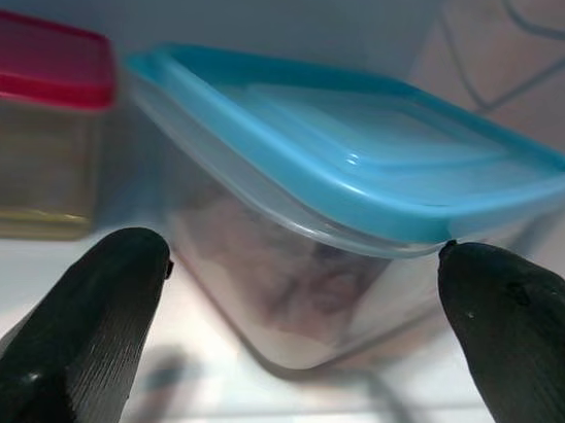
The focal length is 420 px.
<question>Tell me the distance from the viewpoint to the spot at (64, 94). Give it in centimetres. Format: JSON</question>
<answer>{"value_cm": 13}</answer>
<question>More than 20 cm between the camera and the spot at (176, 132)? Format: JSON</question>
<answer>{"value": false}</answer>
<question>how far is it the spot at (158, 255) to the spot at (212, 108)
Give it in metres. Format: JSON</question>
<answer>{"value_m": 0.05}</answer>
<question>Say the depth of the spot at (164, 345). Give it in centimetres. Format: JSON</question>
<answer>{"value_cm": 14}</answer>
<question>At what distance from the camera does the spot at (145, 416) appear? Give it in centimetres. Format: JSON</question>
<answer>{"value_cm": 12}</answer>
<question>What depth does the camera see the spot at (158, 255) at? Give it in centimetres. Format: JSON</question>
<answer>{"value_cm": 9}</answer>
